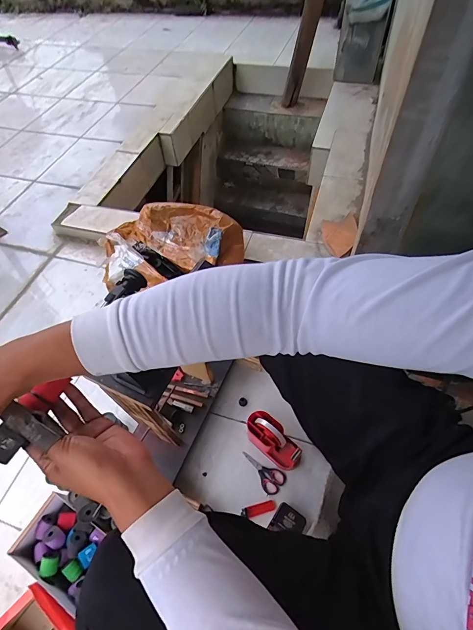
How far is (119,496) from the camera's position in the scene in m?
0.341

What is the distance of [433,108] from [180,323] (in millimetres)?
543

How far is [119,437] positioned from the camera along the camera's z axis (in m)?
0.400

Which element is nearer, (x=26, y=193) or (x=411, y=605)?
(x=411, y=605)

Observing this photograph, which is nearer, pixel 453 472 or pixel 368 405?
pixel 453 472

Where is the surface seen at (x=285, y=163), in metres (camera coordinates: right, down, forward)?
(0.350, -1.093, 2.427)

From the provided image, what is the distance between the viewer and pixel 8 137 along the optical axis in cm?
193.0

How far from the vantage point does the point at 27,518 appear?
81.5 centimetres

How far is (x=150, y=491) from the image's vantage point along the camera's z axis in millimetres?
355

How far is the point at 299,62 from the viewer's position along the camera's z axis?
2049 millimetres

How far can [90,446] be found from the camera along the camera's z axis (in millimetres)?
362

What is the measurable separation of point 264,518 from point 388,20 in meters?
2.319

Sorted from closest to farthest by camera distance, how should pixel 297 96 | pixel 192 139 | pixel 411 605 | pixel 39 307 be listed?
1. pixel 411 605
2. pixel 39 307
3. pixel 192 139
4. pixel 297 96

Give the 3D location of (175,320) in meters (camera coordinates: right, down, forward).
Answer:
(-0.055, 0.005, 0.302)

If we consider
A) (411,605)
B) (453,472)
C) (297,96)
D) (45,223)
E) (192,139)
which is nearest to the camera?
(411,605)

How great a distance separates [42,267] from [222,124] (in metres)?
1.674

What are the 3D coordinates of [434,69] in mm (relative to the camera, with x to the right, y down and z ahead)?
(275, -342, 469)

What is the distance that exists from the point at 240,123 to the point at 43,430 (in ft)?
8.207

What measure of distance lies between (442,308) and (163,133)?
183.7 cm

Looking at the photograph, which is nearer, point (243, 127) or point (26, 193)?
point (26, 193)

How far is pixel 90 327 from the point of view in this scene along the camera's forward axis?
11.77 inches

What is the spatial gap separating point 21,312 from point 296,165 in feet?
6.426

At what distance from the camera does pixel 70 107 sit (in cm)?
211.5
